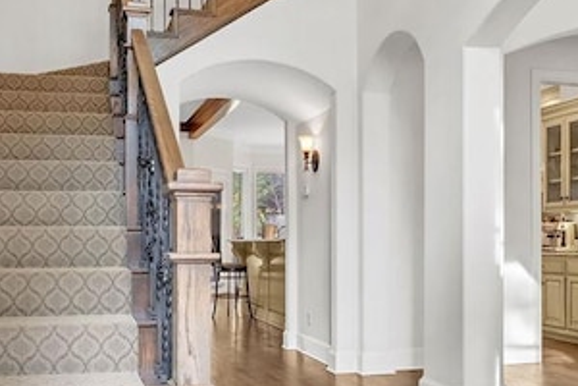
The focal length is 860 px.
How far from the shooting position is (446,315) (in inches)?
198

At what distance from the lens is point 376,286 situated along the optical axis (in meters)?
6.54

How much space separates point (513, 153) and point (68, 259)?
438 cm

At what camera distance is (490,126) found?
15.8 ft

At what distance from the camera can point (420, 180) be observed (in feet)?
21.9

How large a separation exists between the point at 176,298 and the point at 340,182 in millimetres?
4025

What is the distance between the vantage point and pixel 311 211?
7.55 metres

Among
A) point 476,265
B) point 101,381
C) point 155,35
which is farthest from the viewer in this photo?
point 155,35

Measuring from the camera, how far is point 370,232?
651cm

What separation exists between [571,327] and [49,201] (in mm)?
5602

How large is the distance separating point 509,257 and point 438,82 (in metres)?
2.49

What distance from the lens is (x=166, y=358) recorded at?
3109 mm

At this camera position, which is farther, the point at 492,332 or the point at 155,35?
the point at 155,35

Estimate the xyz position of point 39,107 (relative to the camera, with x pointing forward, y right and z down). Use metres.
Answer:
(5.53, -1.58, -0.55)

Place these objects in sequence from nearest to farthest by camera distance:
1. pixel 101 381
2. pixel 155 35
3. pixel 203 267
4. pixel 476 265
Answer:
1. pixel 203 267
2. pixel 101 381
3. pixel 476 265
4. pixel 155 35

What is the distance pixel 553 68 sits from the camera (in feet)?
23.4

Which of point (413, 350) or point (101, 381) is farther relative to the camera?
point (413, 350)

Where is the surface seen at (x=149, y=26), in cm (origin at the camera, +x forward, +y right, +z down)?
(745, -120, -145)

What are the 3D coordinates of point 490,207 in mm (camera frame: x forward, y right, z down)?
(4812, 1144, 82)

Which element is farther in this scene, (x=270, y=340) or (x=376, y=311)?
(x=270, y=340)

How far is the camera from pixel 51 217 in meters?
4.25

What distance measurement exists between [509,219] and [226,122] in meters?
6.42

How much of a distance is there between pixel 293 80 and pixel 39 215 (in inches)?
117
